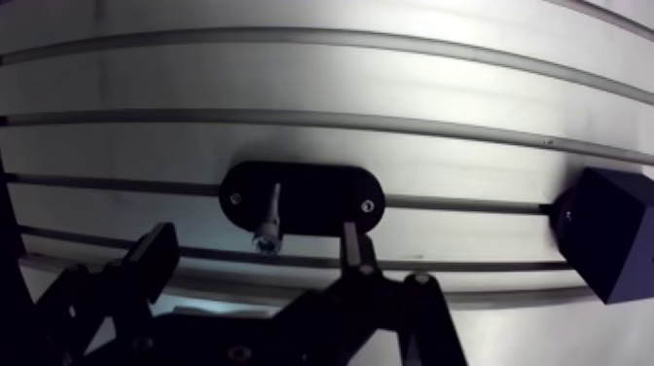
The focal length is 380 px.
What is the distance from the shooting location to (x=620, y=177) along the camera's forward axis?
0.680 feet

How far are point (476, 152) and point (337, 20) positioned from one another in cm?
11.9

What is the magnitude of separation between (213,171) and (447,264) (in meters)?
0.177

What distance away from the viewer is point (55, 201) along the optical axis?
0.799ft

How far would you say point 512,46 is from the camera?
19.7 cm

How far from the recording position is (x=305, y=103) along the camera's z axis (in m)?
0.215

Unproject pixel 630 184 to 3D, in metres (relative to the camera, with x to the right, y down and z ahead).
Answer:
(0.216, -0.006, 0.196)

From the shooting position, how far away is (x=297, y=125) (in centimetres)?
22.3

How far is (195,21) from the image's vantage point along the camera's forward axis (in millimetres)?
196

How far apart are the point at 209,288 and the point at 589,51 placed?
0.322 m

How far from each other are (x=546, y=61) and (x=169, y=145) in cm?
25.2

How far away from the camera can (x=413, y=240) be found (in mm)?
250

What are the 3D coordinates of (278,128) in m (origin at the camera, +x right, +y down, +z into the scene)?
(-0.027, -0.039, 0.222)

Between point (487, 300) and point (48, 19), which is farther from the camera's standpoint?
point (487, 300)

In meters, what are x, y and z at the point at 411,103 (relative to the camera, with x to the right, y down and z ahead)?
(0.052, -0.053, 0.214)

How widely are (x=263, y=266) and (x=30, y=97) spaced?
222 millimetres

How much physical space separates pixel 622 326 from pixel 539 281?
154mm

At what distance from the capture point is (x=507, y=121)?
8.50 inches

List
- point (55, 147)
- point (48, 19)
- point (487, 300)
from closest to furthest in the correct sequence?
point (48, 19), point (55, 147), point (487, 300)

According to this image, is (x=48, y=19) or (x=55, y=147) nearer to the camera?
(x=48, y=19)

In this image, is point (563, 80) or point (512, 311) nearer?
point (563, 80)

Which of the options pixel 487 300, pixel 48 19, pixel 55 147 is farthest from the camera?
pixel 487 300

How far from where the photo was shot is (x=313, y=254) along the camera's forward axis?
0.254m
